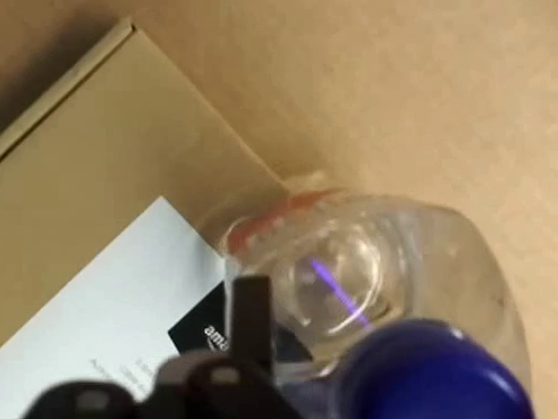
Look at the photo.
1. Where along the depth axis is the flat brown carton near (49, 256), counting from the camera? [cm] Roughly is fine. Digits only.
30
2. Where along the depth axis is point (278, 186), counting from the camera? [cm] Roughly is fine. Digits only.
31
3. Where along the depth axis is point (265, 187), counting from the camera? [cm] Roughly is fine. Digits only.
31
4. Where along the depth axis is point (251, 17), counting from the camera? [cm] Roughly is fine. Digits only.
32
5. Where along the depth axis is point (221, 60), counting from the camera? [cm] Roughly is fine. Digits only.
32
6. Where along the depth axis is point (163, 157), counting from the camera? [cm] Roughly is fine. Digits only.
30
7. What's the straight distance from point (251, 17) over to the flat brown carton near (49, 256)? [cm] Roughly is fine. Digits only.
12
